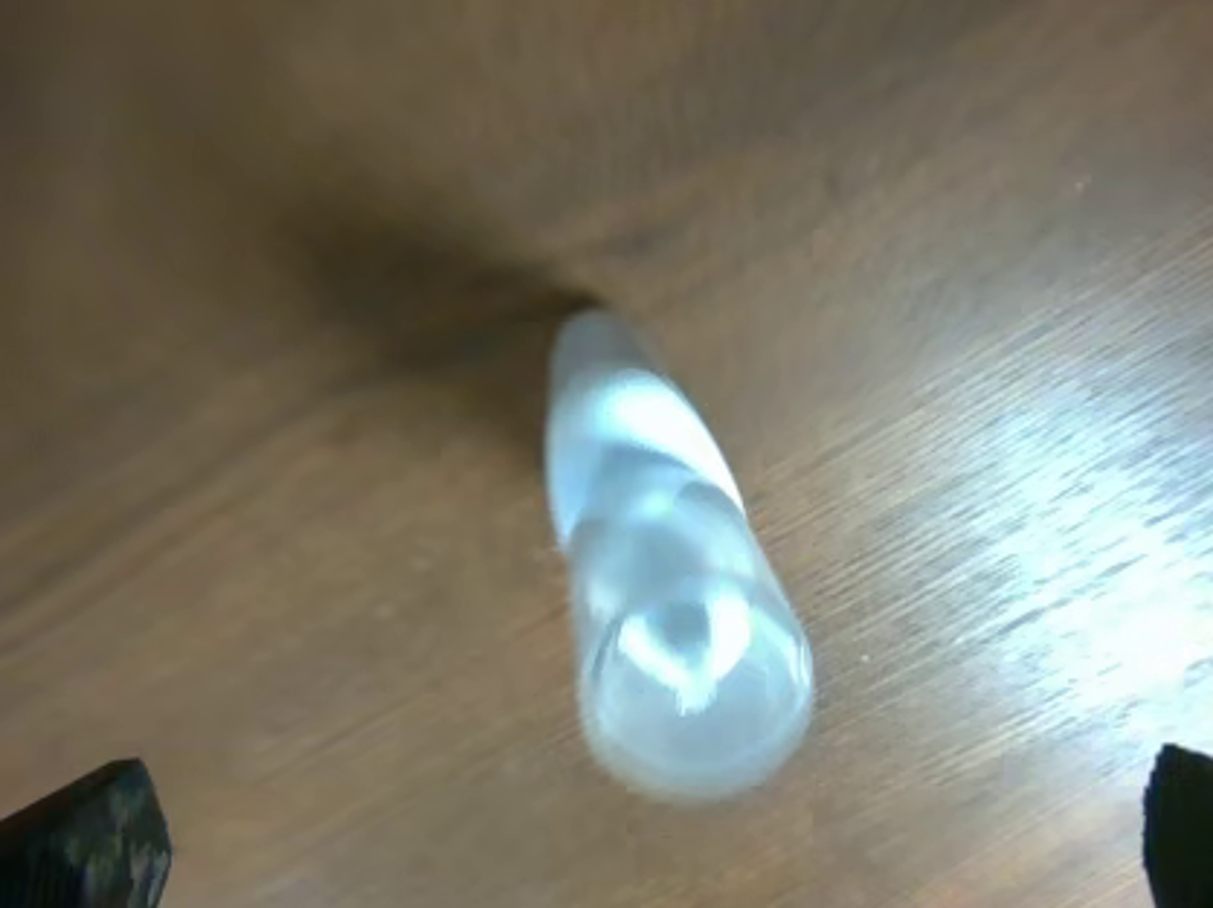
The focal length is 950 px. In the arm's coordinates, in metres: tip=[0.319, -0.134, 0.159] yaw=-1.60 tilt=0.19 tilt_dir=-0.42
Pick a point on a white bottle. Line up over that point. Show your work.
White bottle: at (695, 662)
Spot straight below the gripper: (601, 680)
Gap right in the picture ≈ 0.012 m
Gap up in the picture ≈ 0.002 m
Picture right, in the arm's axes = (cos(yaw), sin(yaw)) = (cos(-1.60), sin(-1.60)) = (-0.029, -1.000)
Picture up, in the arm's axes = (-sin(yaw), cos(yaw)) = (1.000, -0.029)
Move = gap right × picture right + gap up × picture up = 0.012 × (-0.029, -1.000) + 0.002 × (1.000, -0.029) = (0.002, -0.012) m
New position = tip + move = (0.319, -0.134) + (0.002, -0.012) = (0.321, -0.146) m
Distance to move = √(0.002² + (-0.012)²) = 0.012 m
Lined up to begin with (within 0.02 m)? 0.012 < 0.02, so yes
